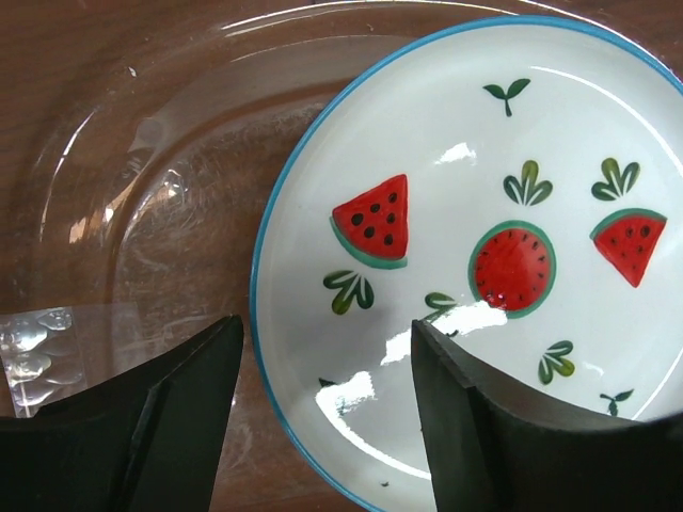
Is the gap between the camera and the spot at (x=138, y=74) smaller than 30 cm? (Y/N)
Y
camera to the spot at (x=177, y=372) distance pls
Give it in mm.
93 mm or so.
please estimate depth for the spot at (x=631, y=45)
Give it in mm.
The camera is 154 mm from the spot at (x=631, y=45).
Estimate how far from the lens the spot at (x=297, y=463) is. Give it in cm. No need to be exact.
Roughly 19 cm.
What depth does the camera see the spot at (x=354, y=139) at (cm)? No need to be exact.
It's roughly 15 cm from the lens.
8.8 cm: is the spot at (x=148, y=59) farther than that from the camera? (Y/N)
Y
